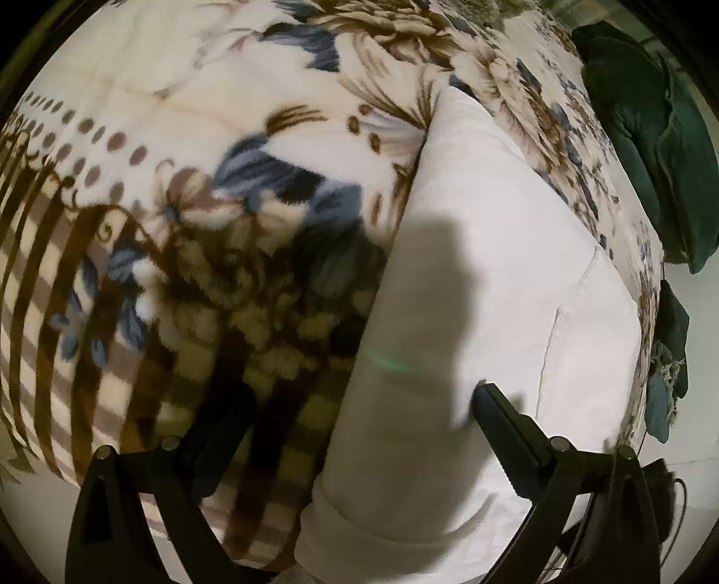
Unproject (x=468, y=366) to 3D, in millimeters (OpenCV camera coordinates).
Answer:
(46, 26, 111)

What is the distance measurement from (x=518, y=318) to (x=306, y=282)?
10.9 centimetres

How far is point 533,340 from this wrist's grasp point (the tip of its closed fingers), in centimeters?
10.0

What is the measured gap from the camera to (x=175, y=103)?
0.081m

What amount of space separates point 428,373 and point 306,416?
51mm

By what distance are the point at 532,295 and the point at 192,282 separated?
168 mm

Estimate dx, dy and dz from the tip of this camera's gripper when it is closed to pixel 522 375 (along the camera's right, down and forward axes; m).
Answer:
(0.089, 0.004, 0.000)

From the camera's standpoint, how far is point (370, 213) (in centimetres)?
11.5

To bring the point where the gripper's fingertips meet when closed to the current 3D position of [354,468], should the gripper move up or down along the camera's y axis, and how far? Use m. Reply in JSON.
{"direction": "down", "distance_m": 0.029}

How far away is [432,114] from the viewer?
0.436 feet

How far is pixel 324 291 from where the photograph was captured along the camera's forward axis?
107 millimetres

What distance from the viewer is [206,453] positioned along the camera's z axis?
64 mm

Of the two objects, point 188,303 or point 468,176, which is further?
point 468,176

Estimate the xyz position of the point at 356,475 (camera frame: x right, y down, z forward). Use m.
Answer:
(-0.002, 0.067, 0.094)

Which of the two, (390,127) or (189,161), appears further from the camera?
(390,127)

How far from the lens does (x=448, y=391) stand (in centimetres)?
10.7

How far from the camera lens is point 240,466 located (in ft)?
0.299

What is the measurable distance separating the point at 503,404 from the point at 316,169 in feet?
0.403

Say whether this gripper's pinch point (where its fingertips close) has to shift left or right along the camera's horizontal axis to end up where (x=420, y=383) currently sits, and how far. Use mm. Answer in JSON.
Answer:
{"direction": "right", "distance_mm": 23}

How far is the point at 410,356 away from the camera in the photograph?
0.341ft

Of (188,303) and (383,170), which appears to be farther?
(383,170)

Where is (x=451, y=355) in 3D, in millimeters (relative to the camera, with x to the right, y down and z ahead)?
(37, 20, 108)

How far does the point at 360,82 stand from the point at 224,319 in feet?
0.458

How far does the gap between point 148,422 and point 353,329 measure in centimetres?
9.5

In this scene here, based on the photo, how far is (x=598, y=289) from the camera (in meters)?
0.169
